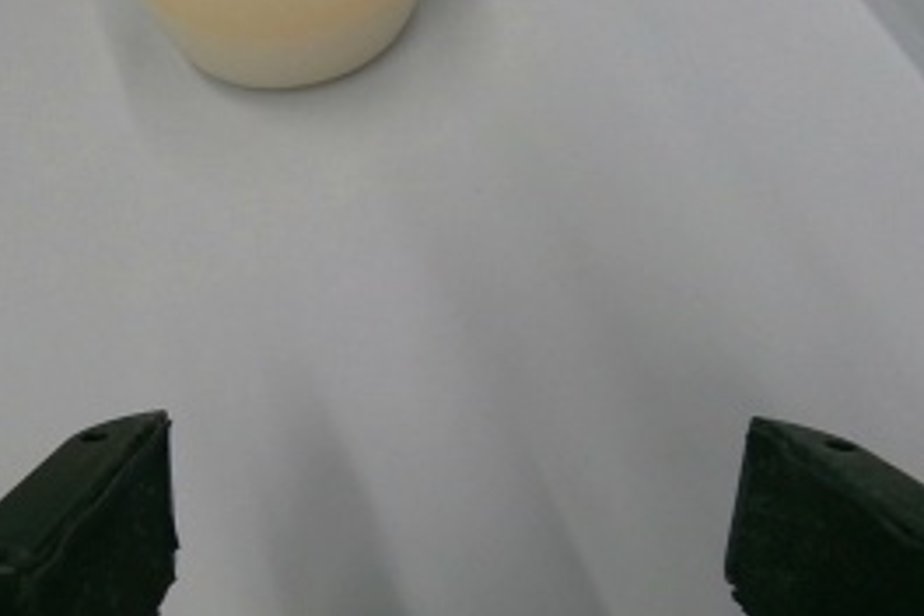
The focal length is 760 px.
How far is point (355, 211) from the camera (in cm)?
16.0
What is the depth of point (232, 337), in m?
0.15
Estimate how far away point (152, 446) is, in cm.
8.2
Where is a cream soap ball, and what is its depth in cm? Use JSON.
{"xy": [271, 33], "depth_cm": 15.3}
